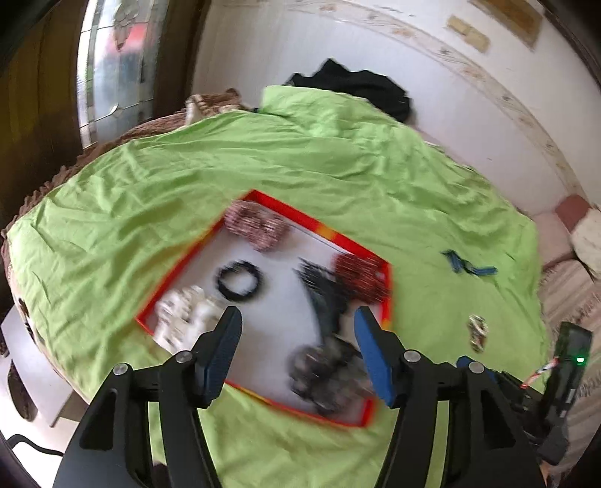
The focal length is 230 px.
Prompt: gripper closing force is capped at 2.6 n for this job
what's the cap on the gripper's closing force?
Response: 2.6 n

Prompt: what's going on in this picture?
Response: black gripper fingers reach toward a red-edged white tray holding several small items on a rumpled green sheet.

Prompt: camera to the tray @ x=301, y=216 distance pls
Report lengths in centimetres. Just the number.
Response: 36.7

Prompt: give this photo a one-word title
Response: clutter

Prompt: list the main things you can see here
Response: green sheet, red-edged tray, black ring, crumpled bundles, dark cloth, gripper fingers

